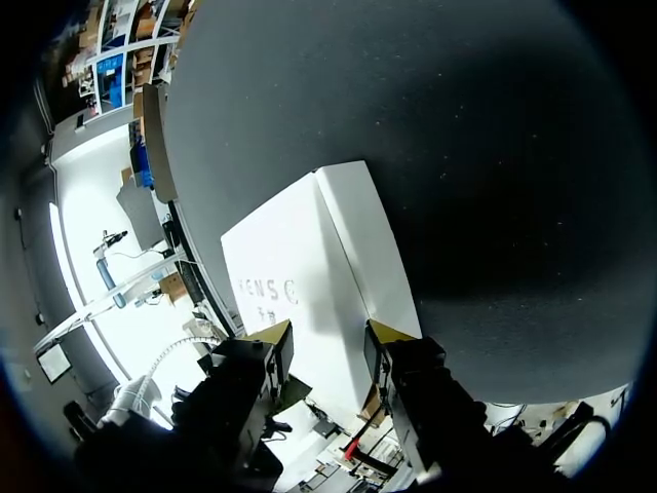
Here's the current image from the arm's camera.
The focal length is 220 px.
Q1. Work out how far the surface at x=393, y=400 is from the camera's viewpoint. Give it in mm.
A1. 59

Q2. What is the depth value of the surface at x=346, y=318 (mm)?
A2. 108

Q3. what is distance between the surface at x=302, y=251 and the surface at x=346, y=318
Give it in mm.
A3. 43

